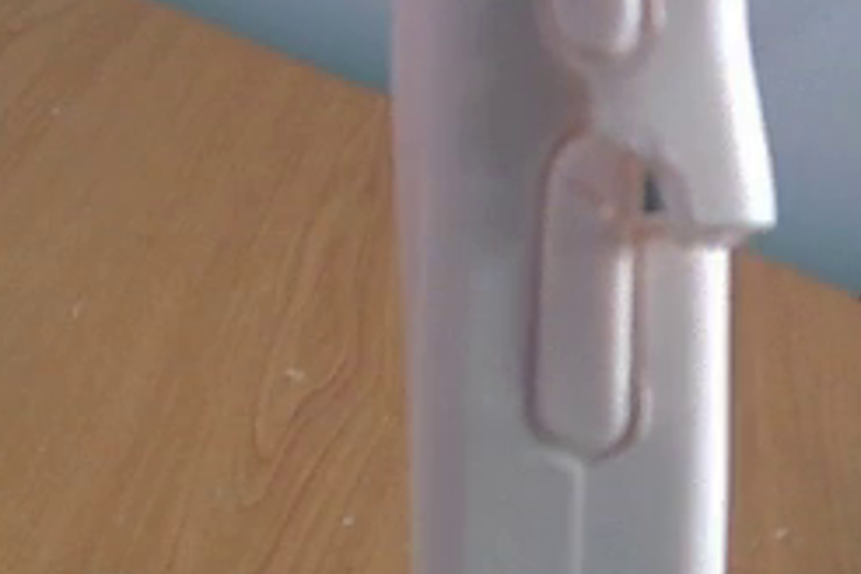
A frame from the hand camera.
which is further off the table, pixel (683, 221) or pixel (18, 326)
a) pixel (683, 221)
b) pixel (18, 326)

a

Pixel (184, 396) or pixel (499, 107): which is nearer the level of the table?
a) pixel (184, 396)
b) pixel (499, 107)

a

